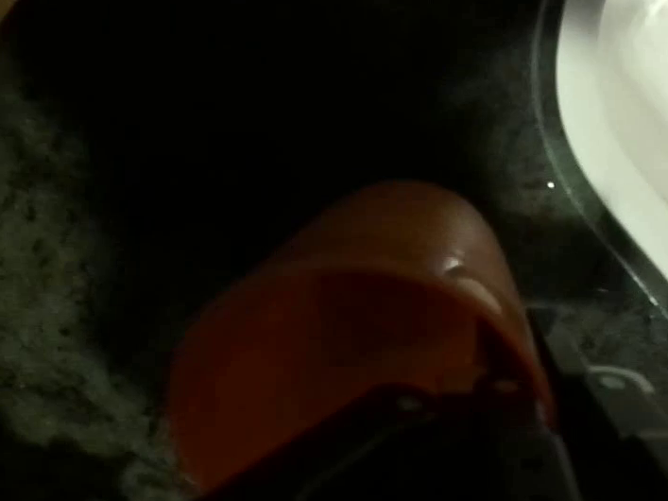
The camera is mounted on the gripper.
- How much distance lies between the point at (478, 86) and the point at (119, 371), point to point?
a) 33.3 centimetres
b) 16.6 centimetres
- b
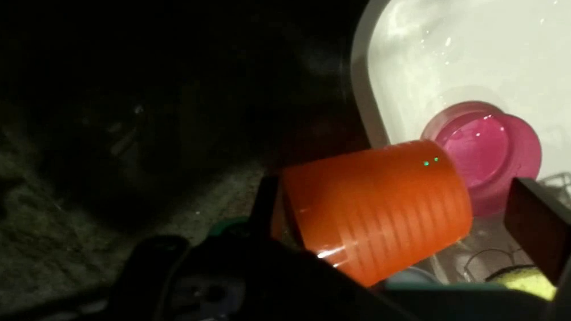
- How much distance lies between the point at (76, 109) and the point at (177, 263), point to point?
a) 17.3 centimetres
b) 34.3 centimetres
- a
